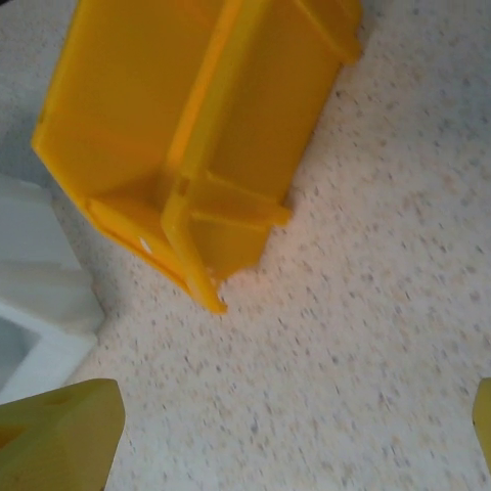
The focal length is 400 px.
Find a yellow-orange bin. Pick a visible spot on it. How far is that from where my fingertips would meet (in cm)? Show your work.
Where the fingertips would meet: at (296, 398), depth: about 9.3 cm
Yellow-orange bin: at (183, 104), depth: about 25.7 cm
Forward = object depth - fingertip depth = 25.7 - 9.3 = 16.4 cm
Right of the fingertips: about -7.0 cm
Down from the fingertips: about -12.8 cm
Total distance = sqrt(forward^2 + right^2 + down^2) = sqrt(16.4^2 + (-7.0)^2 + (-12.8)^2) = 21.9 cm
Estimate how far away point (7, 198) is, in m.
0.30
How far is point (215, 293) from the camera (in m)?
0.19
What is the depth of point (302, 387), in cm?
20.5
